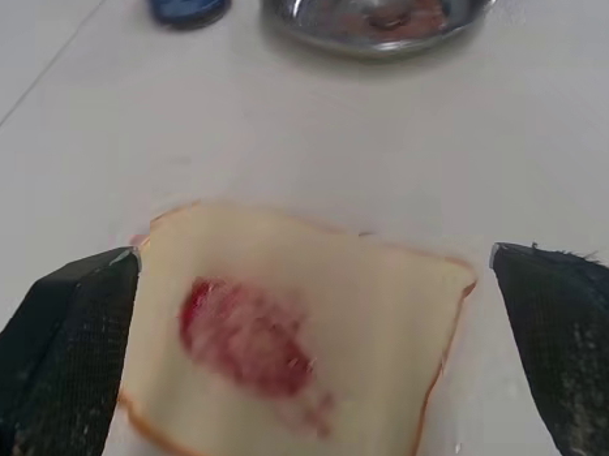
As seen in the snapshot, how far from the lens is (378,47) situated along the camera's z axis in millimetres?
279

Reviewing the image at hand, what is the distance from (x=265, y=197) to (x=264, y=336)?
0.074 meters

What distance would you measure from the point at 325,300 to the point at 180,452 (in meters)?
0.074

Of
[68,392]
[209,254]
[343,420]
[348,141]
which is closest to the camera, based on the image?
[68,392]

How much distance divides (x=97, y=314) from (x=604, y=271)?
75 mm

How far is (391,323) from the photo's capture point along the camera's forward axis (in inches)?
7.63

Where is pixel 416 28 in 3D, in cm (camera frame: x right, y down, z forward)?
(6.6, -11.9, 31.0)

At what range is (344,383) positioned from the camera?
7.16 inches

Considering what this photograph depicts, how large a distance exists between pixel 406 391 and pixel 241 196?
11.5cm

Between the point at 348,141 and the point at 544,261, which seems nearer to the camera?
the point at 544,261

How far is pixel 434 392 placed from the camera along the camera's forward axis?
0.185 m

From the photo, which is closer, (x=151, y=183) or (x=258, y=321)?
(x=258, y=321)

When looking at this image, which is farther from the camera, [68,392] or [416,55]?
[416,55]

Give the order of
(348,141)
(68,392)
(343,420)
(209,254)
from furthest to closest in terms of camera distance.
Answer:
(348,141) > (209,254) > (343,420) > (68,392)

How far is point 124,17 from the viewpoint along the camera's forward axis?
1.146ft

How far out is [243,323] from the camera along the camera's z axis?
19.7cm

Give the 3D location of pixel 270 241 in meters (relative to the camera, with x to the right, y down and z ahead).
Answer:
(-0.015, 0.006, 0.220)

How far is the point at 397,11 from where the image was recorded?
322mm

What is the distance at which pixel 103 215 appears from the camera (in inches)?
9.57

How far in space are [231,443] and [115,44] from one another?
26.8 centimetres

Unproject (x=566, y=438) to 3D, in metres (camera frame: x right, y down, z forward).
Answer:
(0.039, 0.032, 0.080)

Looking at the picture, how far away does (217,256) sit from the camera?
21.7 cm

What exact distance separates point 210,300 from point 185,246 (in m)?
0.031
